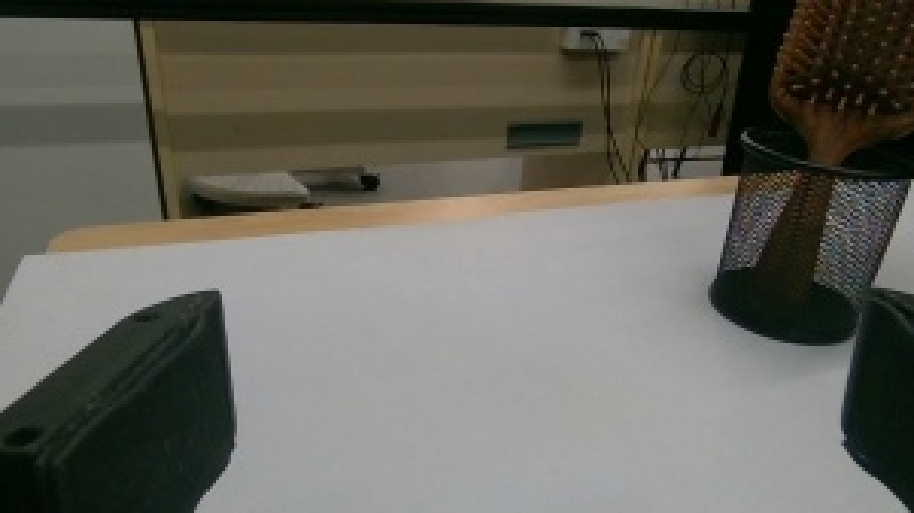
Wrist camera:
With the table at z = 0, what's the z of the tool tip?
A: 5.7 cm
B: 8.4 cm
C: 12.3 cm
C: 12.3 cm
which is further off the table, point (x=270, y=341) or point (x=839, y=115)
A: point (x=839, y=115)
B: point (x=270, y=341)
A: point (x=839, y=115)
